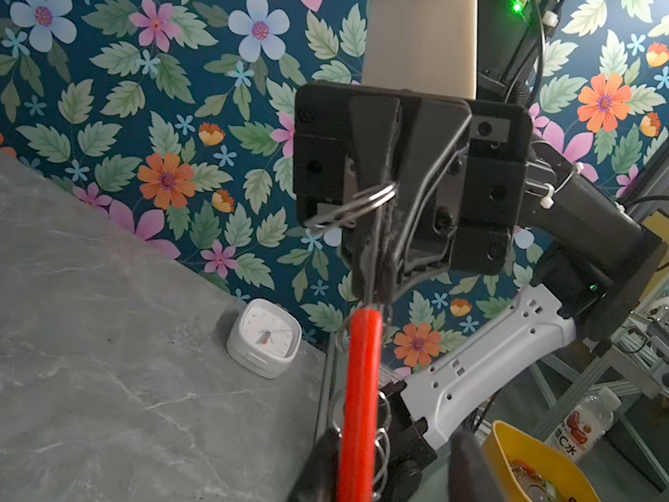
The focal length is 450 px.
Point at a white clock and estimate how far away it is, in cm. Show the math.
Position in the image: (264, 337)
Opposite edges: (236, 319), (294, 359)
Apparent size = √((294 - 236)² + (359 - 319)²) = 70 px
True size ≈ 9.4 cm
Depth = focal length × true size / apparent size = 450 × 9.4 / 70 = 60.4 cm
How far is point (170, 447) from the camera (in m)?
0.444
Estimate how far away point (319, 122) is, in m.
0.187
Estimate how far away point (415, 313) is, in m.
0.808
